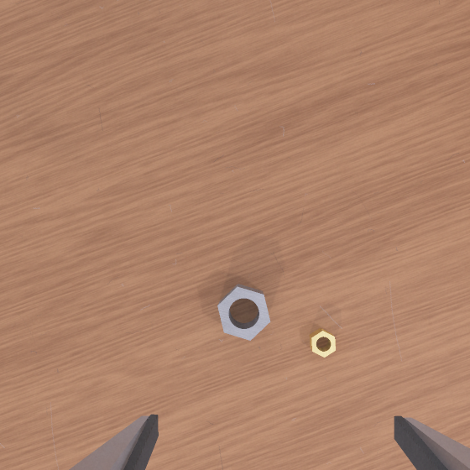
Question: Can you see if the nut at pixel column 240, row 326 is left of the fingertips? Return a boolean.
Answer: true

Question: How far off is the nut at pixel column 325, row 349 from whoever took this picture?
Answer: 24.0 cm

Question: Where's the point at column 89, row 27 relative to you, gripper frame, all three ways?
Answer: 12.3 cm to the left; 20.8 cm up; 15.4 cm forward

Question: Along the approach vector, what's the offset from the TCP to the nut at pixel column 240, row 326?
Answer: 13.2 cm

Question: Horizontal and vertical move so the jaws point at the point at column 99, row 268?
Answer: 11.4 cm to the left; 3.0 cm up

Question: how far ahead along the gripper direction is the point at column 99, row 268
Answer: 14.8 cm

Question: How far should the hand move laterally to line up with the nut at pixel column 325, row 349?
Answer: 4.9 cm to the right

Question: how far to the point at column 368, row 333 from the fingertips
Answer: 16.5 cm

